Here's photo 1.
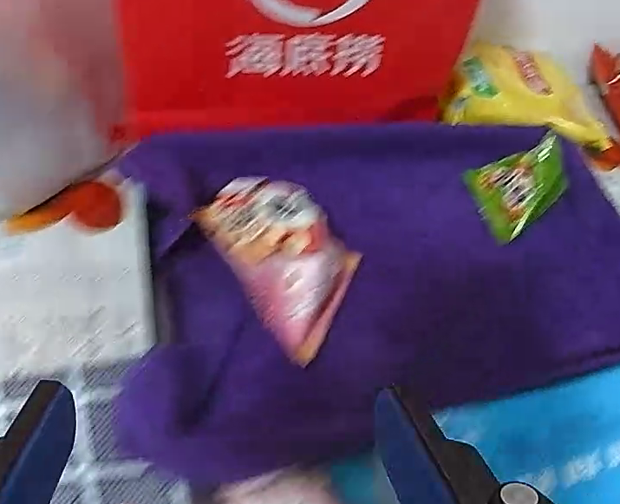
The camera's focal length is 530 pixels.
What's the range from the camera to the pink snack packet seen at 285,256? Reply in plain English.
Its depth is about 10.6 inches.
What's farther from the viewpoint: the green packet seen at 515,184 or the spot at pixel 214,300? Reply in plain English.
Farther: the green packet seen at 515,184
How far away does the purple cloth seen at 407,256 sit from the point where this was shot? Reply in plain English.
It's roughly 13.3 inches from the lens.
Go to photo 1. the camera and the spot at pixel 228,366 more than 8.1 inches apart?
yes
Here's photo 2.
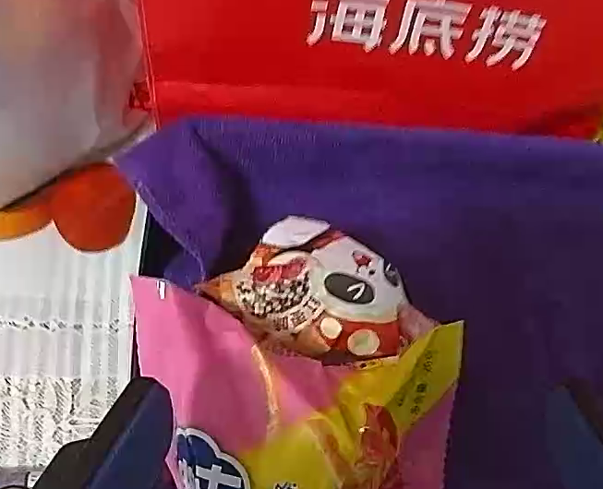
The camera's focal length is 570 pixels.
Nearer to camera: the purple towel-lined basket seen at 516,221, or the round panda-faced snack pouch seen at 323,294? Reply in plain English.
Looks like the round panda-faced snack pouch.
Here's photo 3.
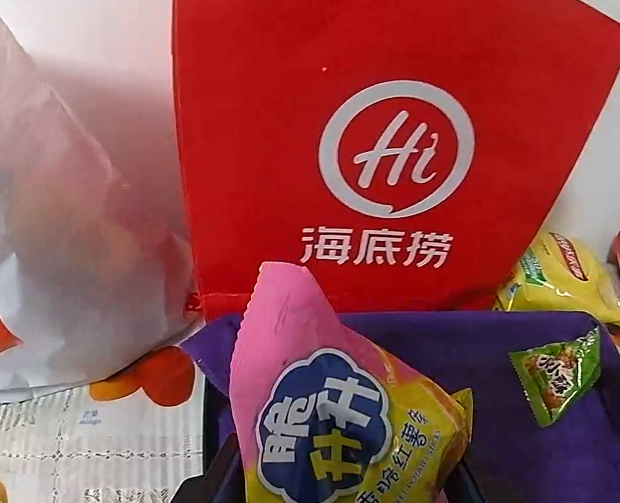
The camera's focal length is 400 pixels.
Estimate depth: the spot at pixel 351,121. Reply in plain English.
The spot at pixel 351,121 sits about 7.4 inches away.
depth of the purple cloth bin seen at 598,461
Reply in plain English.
Estimated at 8.2 inches.
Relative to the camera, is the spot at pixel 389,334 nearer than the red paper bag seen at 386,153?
no
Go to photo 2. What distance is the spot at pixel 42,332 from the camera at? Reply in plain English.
8.7 inches or so.
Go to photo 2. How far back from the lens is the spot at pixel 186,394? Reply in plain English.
About 5.6 inches.
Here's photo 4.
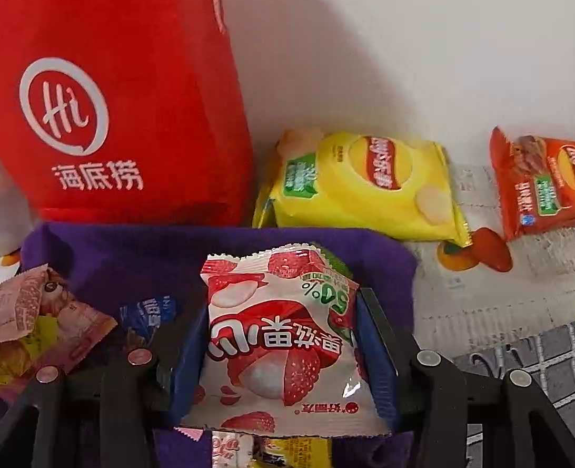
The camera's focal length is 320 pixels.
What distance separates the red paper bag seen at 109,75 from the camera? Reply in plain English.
6.1 inches, roughly.
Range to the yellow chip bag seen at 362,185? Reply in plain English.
The yellow chip bag seen at 362,185 sits about 10.3 inches away.
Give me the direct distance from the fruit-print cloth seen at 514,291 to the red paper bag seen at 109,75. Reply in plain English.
About 13.8 inches.
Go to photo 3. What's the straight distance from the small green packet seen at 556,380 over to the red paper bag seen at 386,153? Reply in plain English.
The distance is about 8.4 inches.
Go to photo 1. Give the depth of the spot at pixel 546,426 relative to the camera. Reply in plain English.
It's 8.4 inches away.
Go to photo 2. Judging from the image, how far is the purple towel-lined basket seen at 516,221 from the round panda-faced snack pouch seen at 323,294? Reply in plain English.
5.5 inches
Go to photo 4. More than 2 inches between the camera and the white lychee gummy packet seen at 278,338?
yes
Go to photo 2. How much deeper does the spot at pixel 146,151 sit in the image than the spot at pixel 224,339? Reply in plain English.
Roughly 3.0 inches.
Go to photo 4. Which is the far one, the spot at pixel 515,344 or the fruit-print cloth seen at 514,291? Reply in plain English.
The more distant is the fruit-print cloth seen at 514,291.
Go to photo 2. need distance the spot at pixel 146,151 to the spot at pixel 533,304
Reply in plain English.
About 7.2 inches apart.
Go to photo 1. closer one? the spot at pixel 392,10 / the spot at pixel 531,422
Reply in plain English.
The nearer one is the spot at pixel 531,422.
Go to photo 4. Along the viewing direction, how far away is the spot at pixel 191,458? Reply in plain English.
6.8 inches, roughly.
